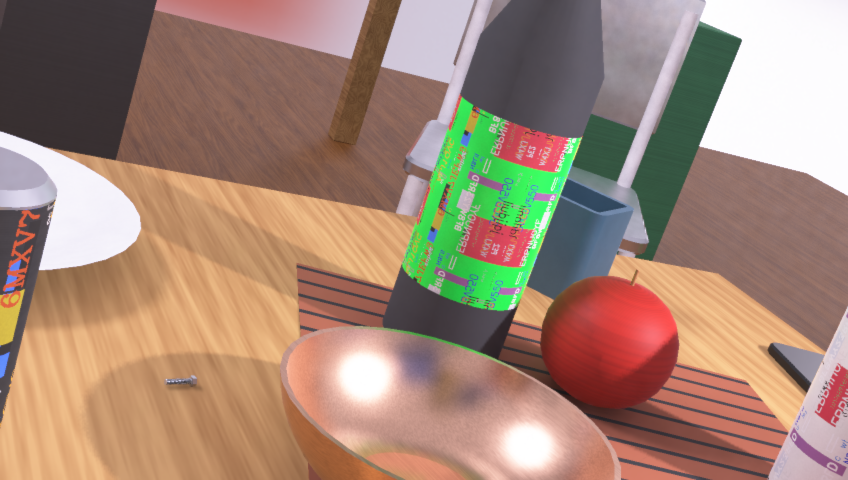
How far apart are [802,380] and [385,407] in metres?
0.42

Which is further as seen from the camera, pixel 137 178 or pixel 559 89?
pixel 137 178

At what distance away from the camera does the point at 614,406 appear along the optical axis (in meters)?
0.70

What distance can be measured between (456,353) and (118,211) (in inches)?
9.28

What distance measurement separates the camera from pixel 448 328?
69.8 centimetres

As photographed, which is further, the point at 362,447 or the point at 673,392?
the point at 673,392

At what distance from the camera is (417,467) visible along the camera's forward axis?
567mm

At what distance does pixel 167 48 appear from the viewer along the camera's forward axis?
436.6 cm

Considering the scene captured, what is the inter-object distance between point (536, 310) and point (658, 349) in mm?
178

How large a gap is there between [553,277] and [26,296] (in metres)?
0.54

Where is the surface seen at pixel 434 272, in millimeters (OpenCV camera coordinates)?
(6, 19, 694)

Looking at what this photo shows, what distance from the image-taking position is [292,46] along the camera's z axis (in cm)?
521.6

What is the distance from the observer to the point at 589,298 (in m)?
0.69

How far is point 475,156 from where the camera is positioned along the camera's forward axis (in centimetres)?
67.3

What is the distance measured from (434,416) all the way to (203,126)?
303.9cm

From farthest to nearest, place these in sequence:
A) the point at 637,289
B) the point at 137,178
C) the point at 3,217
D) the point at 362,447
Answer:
the point at 137,178 > the point at 637,289 > the point at 362,447 > the point at 3,217

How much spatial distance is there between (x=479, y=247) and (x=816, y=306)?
3.46 metres

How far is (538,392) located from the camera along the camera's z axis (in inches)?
23.45

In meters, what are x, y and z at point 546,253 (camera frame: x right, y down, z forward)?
(0.092, 0.010, 0.889)

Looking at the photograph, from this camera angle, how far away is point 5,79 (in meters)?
2.43

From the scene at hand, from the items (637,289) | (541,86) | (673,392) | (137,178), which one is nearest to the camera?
(541,86)

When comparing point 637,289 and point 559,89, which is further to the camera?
point 637,289

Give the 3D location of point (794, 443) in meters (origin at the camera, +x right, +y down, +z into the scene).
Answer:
(0.208, 0.114, 0.666)
